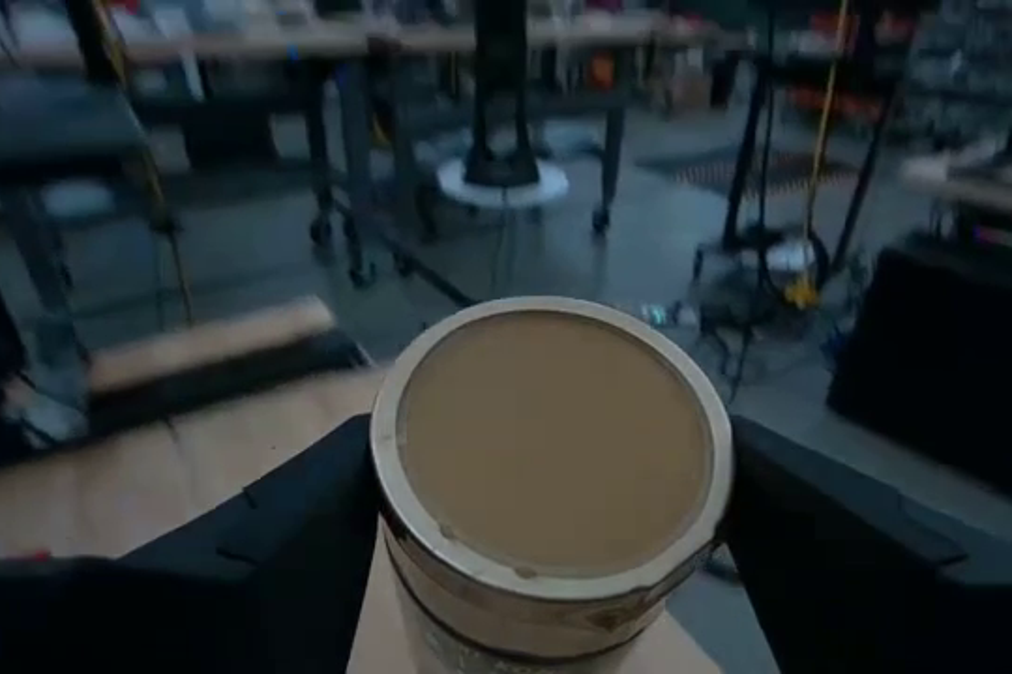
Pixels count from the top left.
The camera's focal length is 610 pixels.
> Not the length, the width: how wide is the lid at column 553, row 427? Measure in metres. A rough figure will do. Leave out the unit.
0.05
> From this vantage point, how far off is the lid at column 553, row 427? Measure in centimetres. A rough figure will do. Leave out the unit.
10
